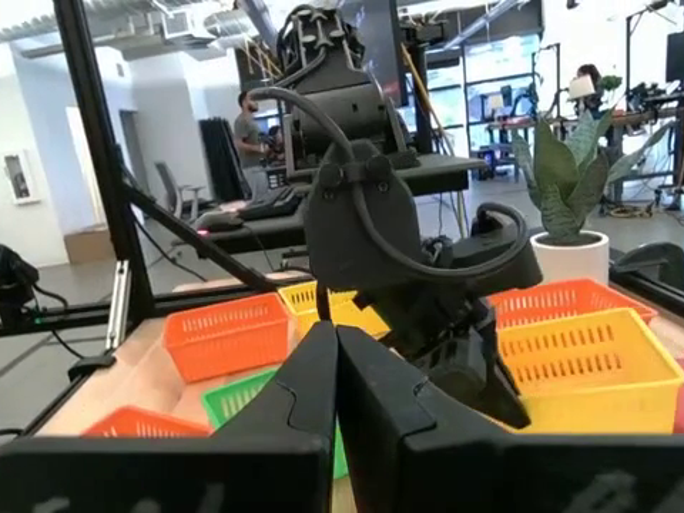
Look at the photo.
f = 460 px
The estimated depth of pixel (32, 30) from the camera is 12.8 ft.
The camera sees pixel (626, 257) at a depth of 2.2 ft.
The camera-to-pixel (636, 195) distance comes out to 13.4 ft.
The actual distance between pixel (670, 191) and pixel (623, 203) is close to 1.0 ft.
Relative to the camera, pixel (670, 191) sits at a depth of 12.7 ft.
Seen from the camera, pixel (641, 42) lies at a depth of 13.1 ft.
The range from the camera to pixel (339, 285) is 0.8 ft.
